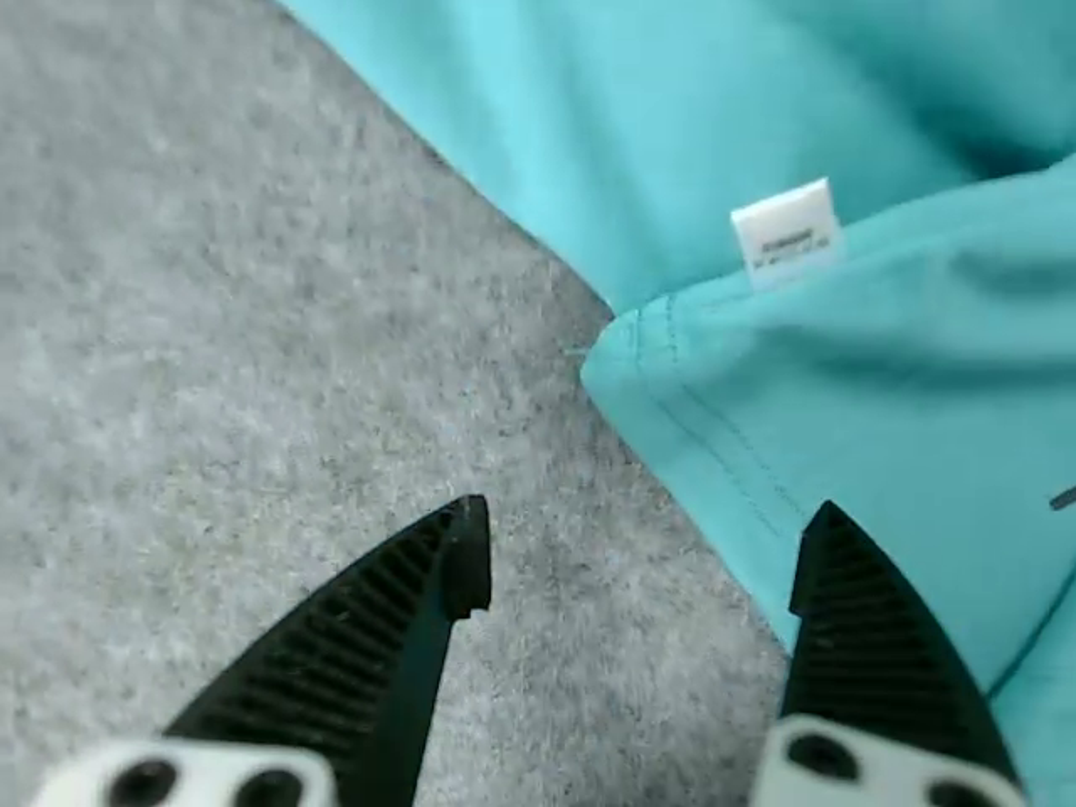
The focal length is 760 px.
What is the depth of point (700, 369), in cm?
14.7
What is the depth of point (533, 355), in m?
0.154
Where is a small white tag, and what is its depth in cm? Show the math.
Position in the image: (794, 226)
Edges: (742, 250), (836, 219)
Size in pixels = sqrt((836 - 742)^2 + (250 - 219)^2) = 99 px
Real size: about 1.7 cm
Depth = focal length * real size / size in pixels = 760 * 1.7 / 99 = 13.1 cm
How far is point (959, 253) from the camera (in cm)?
13.6
